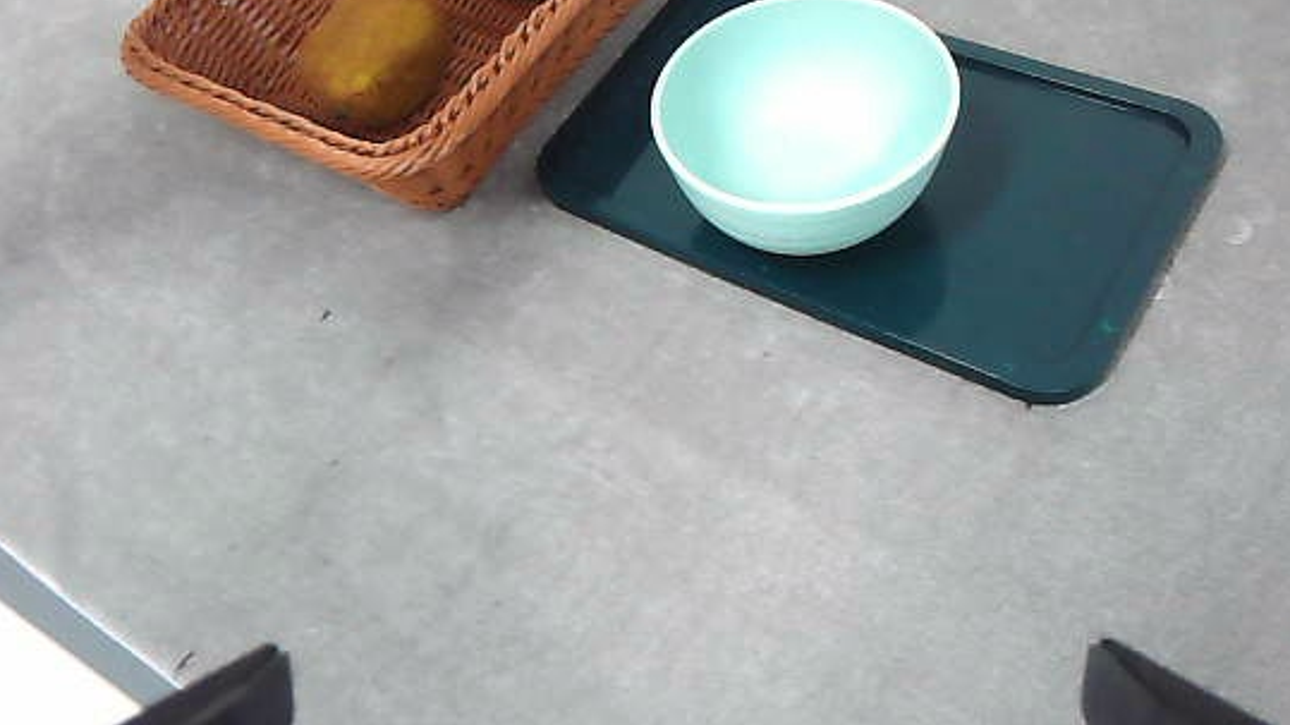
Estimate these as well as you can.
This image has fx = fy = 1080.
If the dark tray at pixel (1015, 278) were pushed directly away from the centre of the photo, which way would it move in the image, left or right? Answer: right
Poking the dark tray at pixel (1015, 278) so it moves away from the image's vertical centre line: left or right side? Answer: left
